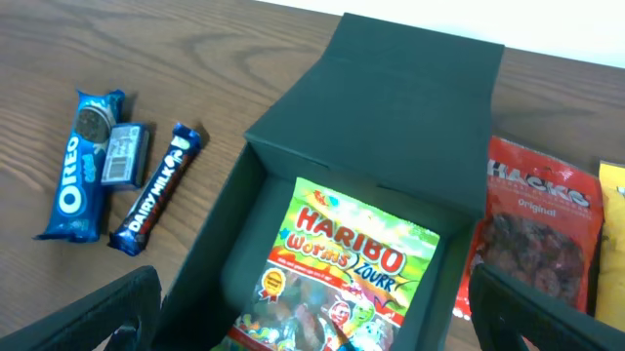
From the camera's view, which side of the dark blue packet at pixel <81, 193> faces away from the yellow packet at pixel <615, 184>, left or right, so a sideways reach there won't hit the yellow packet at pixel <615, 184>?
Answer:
left
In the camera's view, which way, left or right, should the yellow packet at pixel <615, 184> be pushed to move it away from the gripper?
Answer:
right
